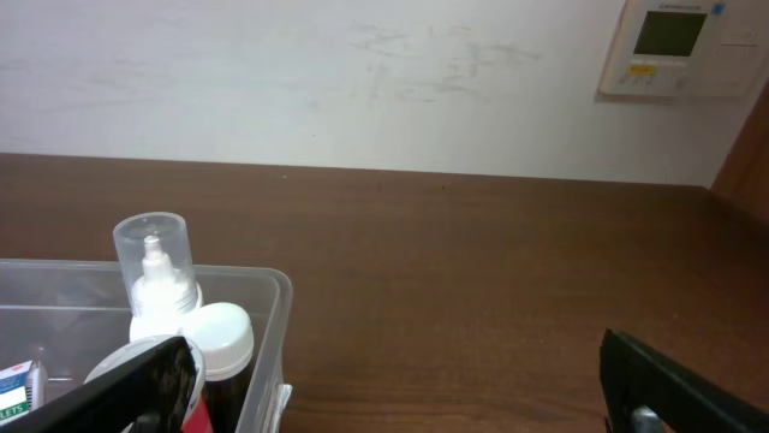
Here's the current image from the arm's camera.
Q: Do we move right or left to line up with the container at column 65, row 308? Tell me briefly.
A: From what I can see, left.
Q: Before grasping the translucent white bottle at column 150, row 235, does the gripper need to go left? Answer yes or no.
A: Yes.
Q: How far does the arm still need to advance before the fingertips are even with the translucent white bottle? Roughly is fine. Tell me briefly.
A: 0.09 meters in the pointing direction.
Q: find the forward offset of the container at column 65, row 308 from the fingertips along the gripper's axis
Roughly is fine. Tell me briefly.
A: Approximately 0.12 meters.
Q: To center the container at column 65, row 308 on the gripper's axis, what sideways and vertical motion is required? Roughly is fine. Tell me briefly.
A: Shift 0.20 meters to the left and 0.08 meters down.
